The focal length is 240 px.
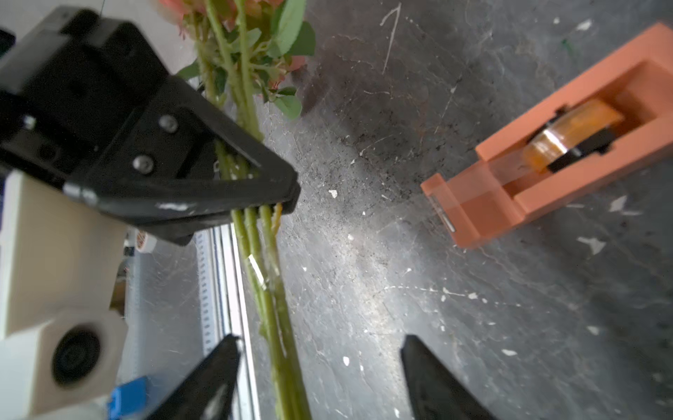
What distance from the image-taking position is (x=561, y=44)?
16.1 cm

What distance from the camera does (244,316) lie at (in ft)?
1.109

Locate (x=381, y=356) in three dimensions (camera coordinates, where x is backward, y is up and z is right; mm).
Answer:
(-210, -122, 51)

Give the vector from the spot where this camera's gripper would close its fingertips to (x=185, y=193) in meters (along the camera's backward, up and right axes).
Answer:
(-0.003, 0.057, -0.059)

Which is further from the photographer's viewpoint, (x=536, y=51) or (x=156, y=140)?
(x=536, y=51)

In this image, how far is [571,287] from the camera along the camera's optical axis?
5.66 inches

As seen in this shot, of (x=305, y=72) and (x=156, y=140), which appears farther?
(x=305, y=72)

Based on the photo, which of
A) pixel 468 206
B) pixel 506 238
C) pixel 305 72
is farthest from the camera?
pixel 305 72

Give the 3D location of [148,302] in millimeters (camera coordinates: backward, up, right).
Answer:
(-576, -211, -430)

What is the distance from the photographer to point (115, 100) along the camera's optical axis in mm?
103

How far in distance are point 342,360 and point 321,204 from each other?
0.504ft

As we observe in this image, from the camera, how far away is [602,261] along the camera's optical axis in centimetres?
13.7

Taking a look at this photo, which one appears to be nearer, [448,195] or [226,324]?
[448,195]

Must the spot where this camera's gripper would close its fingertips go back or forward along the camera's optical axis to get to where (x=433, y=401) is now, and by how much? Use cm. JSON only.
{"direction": "back", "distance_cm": 2.6}

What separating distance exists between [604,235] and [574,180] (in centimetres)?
6.4

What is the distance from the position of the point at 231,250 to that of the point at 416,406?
0.351 meters

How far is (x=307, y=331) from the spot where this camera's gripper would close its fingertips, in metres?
0.187

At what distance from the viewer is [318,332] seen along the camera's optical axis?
0.255 meters

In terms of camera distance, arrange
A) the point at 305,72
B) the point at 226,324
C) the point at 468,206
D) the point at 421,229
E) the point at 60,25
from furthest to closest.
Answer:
the point at 226,324
the point at 305,72
the point at 421,229
the point at 468,206
the point at 60,25

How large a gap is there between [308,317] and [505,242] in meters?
0.200

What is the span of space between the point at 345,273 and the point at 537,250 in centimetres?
15.3

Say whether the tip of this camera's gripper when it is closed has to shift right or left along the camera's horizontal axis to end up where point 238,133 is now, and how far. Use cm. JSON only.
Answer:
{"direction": "left", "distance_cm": 4.0}

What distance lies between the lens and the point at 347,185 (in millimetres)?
256

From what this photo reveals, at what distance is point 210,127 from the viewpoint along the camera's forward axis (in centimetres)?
11.0

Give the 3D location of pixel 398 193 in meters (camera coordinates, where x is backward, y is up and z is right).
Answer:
(-0.219, 0.015, 0.068)

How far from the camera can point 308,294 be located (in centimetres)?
27.1

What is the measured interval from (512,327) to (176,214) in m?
0.212
